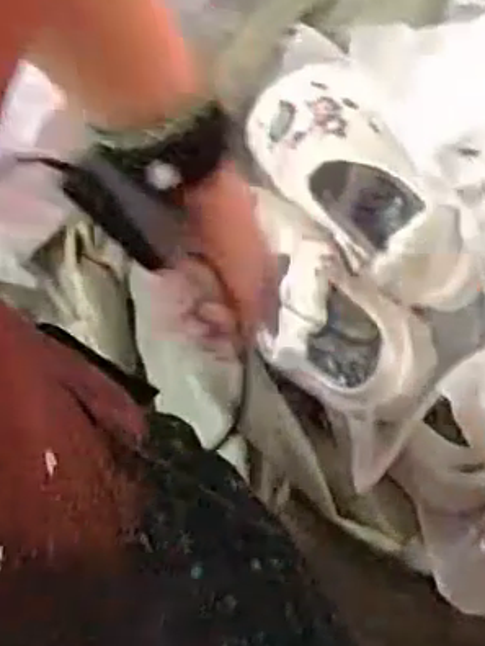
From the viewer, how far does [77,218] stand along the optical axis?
1.213m

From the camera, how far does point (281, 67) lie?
907 millimetres

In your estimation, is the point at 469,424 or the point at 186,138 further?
the point at 469,424

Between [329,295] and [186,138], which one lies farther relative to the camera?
[329,295]

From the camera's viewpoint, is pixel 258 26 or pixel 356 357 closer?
pixel 356 357

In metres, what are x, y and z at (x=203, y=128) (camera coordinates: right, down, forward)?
(-0.019, -0.098, 0.504)

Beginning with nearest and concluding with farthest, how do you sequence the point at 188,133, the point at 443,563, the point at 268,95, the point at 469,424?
1. the point at 188,133
2. the point at 469,424
3. the point at 443,563
4. the point at 268,95

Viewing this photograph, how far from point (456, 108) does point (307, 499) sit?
0.325 meters

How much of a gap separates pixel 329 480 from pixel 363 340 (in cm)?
12.2

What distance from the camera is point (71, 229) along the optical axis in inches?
47.49

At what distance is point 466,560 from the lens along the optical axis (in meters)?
0.744

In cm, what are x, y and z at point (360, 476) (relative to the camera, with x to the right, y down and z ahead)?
(9.2, 12.1, 72.9)

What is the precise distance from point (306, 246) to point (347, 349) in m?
0.084

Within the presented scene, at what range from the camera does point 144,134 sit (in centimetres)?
50.2

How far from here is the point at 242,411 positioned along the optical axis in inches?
30.57

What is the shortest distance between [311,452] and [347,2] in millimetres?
423

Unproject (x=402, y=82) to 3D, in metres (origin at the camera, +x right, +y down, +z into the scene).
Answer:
(0.120, -0.177, 0.715)

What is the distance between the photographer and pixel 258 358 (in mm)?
773

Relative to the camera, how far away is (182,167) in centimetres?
51.6

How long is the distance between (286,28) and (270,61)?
1.33 inches

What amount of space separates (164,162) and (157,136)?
0.017 meters

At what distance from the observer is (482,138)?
2.238 feet

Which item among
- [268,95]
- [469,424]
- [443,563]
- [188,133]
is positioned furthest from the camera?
[268,95]
